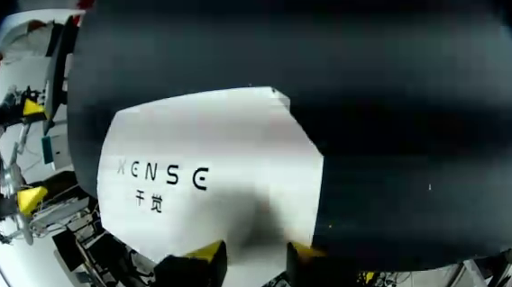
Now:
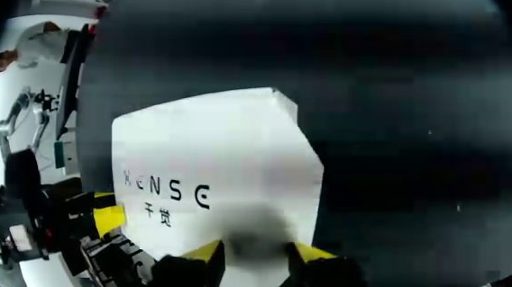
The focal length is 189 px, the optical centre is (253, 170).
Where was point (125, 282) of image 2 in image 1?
[121, 271]
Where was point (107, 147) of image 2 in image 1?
[104, 137]
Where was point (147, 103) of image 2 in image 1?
[146, 94]
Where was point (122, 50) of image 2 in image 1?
[114, 42]
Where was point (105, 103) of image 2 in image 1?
[100, 94]
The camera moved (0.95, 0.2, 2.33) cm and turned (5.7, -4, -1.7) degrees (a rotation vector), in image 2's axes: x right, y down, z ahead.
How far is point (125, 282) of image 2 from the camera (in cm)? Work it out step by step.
Match in image 1: (121, 271)
Lens distortion: too large to triangulate
Estimated depth ≈ 177.4 cm
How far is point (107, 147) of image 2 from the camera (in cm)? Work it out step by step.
Match in image 1: (104, 137)
Lens distortion: too large to triangulate
Estimated depth ≈ 27.6 cm
